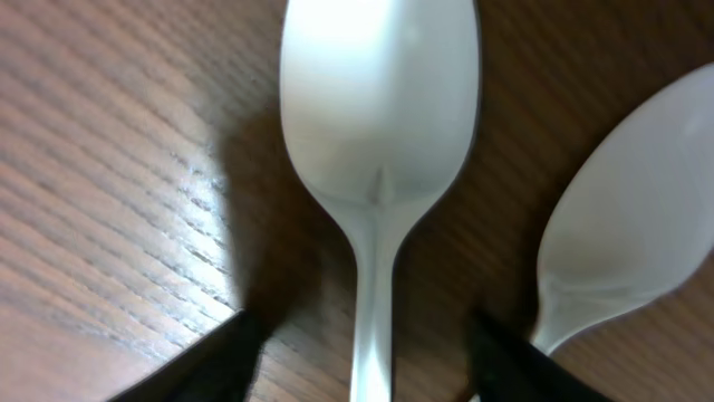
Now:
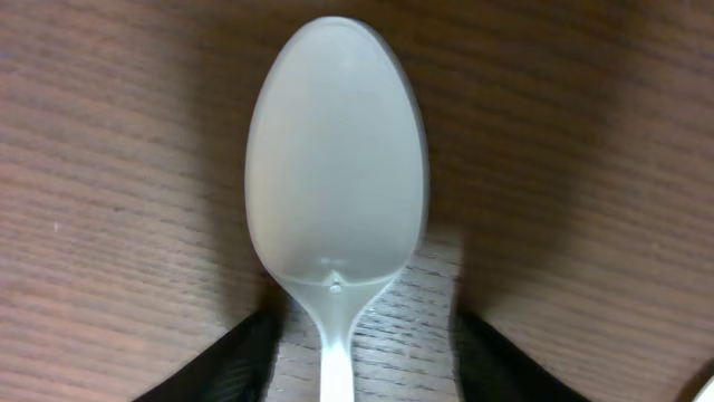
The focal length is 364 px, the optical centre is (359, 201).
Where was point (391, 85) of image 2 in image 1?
out of view
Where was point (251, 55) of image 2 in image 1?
[652, 66]
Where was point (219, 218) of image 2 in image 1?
[507, 193]
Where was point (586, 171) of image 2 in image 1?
out of view
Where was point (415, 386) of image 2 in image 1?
out of view
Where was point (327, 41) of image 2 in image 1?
out of view
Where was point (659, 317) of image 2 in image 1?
out of view
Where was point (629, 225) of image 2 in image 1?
out of view
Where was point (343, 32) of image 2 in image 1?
out of view
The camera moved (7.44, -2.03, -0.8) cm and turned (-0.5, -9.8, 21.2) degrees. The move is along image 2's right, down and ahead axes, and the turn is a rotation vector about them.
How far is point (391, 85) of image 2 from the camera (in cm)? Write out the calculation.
In image 1: out of view, so can't triangulate
Depth ≈ 6.9 cm
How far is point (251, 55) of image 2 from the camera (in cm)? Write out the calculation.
In image 1: (652, 66)
Lens distortion: small
Corrected for the turn = (652, 66) rotated by (0.5, 9.8, -21.2) degrees = (685, -85)
Shift in x = 685 − 251 = 434 px
Pixels from centre = 685 − 359 = 326 px
Depth = (focal length × move right − pixels from centre × move ahead) ÷ shift = (364 × 7.44 − 326 × (-0.8)) ÷ 434 = (2708.16 − (-260.8)) ÷ 434 = 2968.96 ÷ 434 = 6.8 cm
